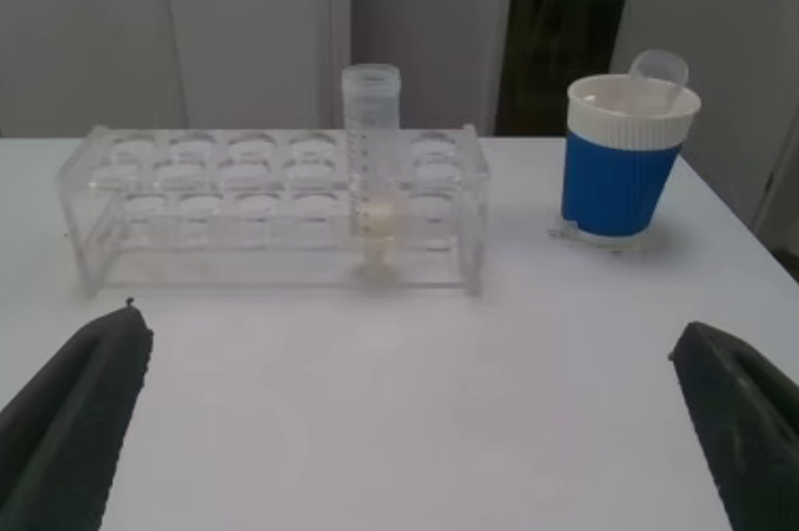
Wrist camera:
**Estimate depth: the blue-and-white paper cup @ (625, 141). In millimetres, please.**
Somewhere near 406 millimetres.

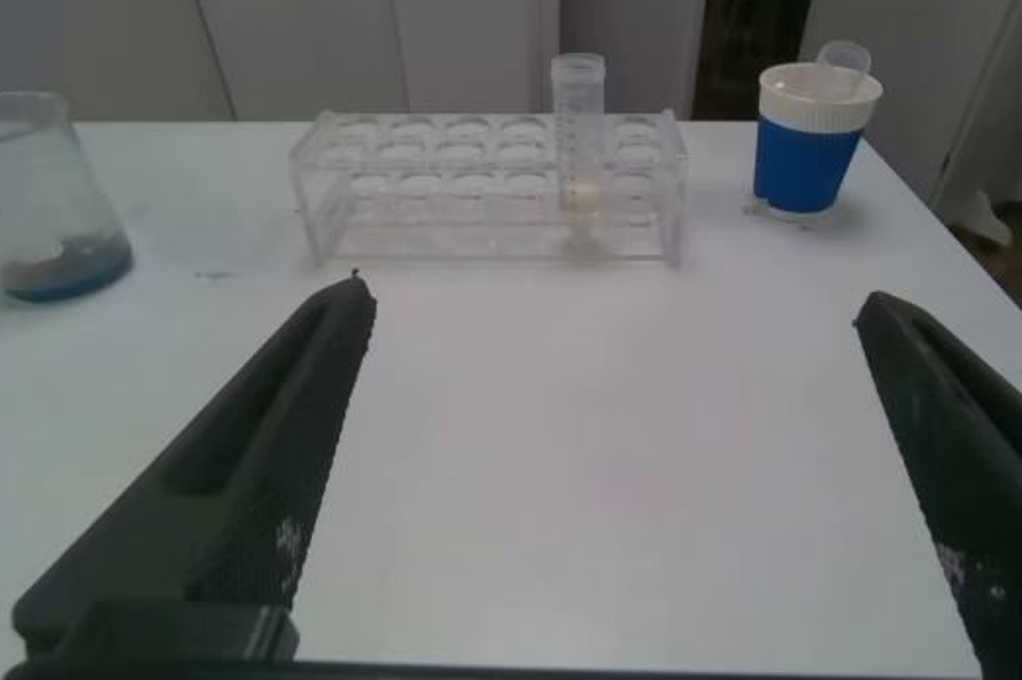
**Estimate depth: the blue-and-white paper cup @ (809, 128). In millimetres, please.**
Somewhere near 407 millimetres.

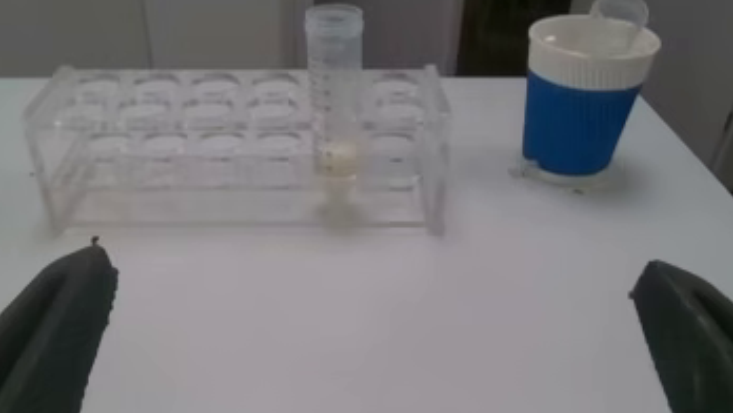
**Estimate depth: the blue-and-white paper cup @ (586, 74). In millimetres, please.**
Somewhere near 403 millimetres.

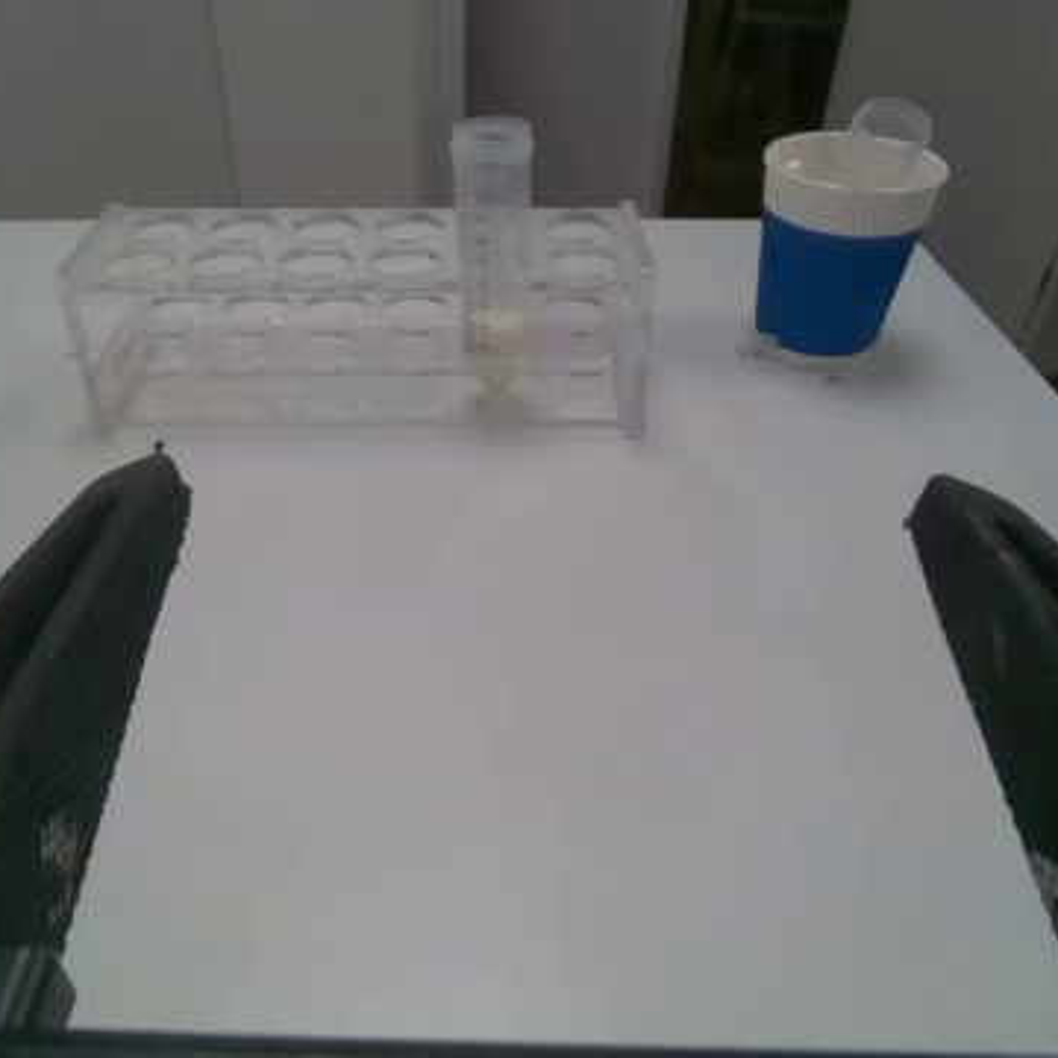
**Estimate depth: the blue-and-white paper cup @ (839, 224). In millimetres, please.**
Somewhere near 406 millimetres.

